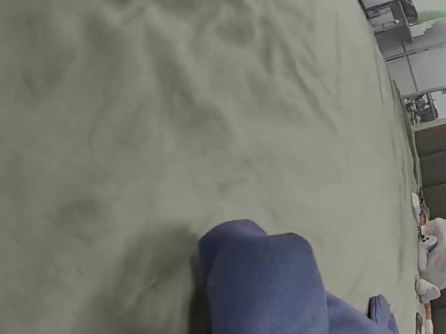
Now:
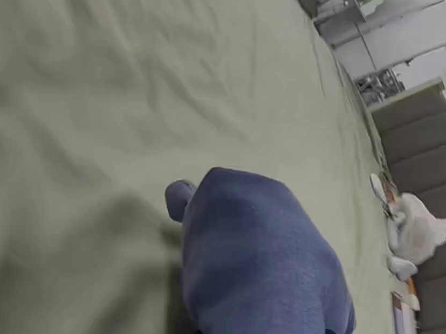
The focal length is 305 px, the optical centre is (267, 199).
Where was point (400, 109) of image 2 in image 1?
[441, 134]
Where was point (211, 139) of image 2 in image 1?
[310, 120]
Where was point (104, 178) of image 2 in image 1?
[224, 129]
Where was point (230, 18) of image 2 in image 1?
[320, 7]
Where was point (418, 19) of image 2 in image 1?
out of view
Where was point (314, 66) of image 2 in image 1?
[375, 75]
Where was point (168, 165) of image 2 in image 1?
[278, 135]
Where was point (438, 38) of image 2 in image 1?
out of view
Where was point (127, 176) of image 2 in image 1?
[244, 134]
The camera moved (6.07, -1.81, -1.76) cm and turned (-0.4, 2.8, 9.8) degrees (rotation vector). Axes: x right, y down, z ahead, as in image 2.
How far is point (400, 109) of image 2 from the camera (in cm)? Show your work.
Same point in image 1: (441, 134)
Lens distortion: too large to triangulate
Depth ≈ 123.2 cm
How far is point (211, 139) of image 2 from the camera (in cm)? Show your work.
Same point in image 1: (310, 120)
Lens distortion: small
Corrected for the turn = (310, 120) rotated by (0.4, -2.8, -9.8) degrees = (281, 113)
Parallax in x = 281 - 211 = 70 px
Pixels from centre = 281 - 267 = 14 px
Depth = (focal length × move right - pixels from centre × move ahead) / parallax = (305 × 6.07 - 14 × (-1.76)) / 70 = (1851.35 - (-24.64)) / 70 = 1875.99 / 70 = 26.8 cm
